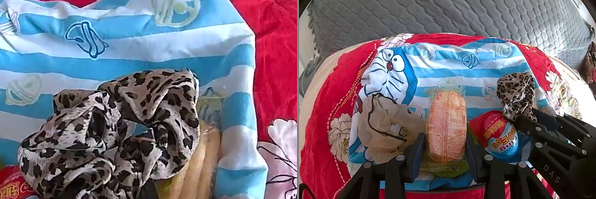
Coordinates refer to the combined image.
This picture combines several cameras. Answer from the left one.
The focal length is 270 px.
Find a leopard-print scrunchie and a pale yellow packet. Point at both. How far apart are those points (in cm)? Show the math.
Leopard-print scrunchie: pixel (115, 137), depth ≈ 11.4 cm
Pale yellow packet: pixel (198, 168), depth ≈ 12.3 cm
Offset in the image plane ≈ 4.3 cm
Depth offset = 12.3 - 11.4 = 0.9 cm
Total distance = √(offset in the image plane² + depth offset²) = √(4.3² + 0.9²) = 4.4 cm
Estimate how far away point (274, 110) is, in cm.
18.3
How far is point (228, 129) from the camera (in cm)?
12.8
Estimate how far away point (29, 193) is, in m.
0.118
